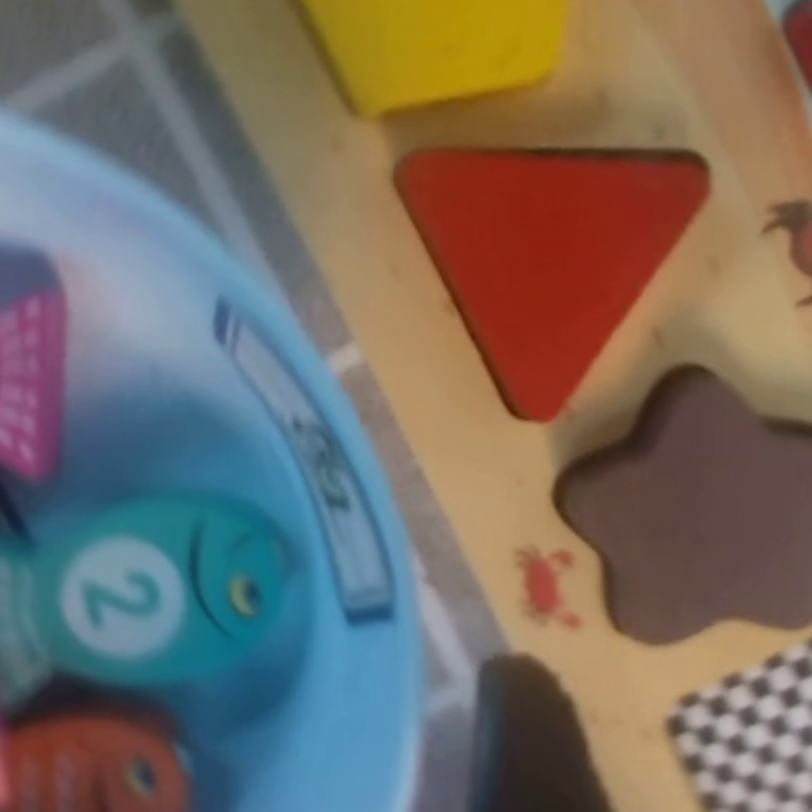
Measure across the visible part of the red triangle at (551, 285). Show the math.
Physical size ≈ 3.2 cm
Opposite edges: (551, 149), (551, 419)
Apparent size = 419 − 149 = 270 px
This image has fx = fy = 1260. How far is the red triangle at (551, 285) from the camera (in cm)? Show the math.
Depth = focal length × physical size / apparent size = 1260 × 3.2 / 270 = 14.9 cm
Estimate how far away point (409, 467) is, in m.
0.162
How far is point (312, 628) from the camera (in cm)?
16.0
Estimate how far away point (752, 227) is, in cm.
15.4
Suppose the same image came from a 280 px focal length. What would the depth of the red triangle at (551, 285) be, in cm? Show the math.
Depth = focal length × physical size / apparent size = 280 × 3.2 / 270 = 3.3 cm
